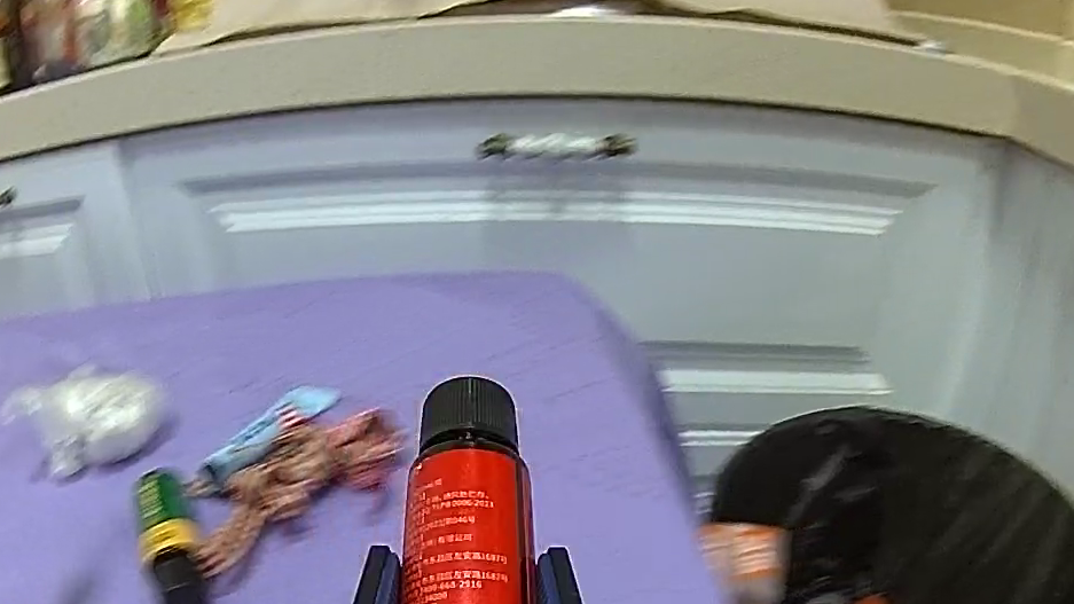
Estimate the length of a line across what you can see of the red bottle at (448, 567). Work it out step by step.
True size: about 2.2 cm
Edges: (400, 568), (535, 566)
Size in pixels = sqrt((535 - 400)^2 + (568 - 566)^2) = 135 px
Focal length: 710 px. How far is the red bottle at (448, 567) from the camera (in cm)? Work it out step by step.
Depth = focal length * true size / size in pixels = 710 * 2.2 / 135 = 11.6 cm
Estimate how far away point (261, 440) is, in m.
0.30
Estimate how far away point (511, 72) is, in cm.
49.5
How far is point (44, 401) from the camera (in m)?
0.29
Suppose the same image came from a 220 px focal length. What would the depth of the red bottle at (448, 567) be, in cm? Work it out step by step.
Depth = focal length * true size / size in pixels = 220 * 2.2 / 135 = 3.6 cm
